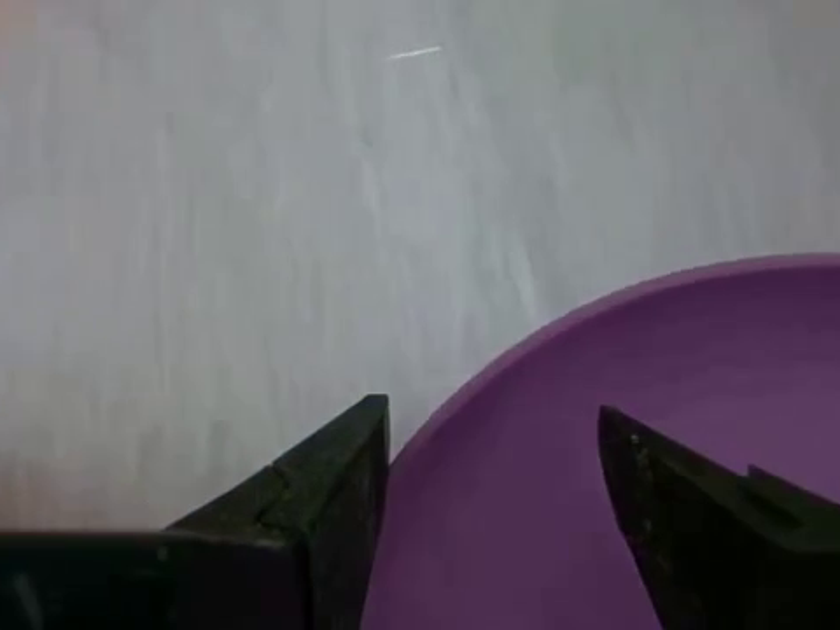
Gripper aimed at the round purple plastic plate seen at column 744, row 436, within 2.2 cm?
[a] Yes
[b] No
[b] No
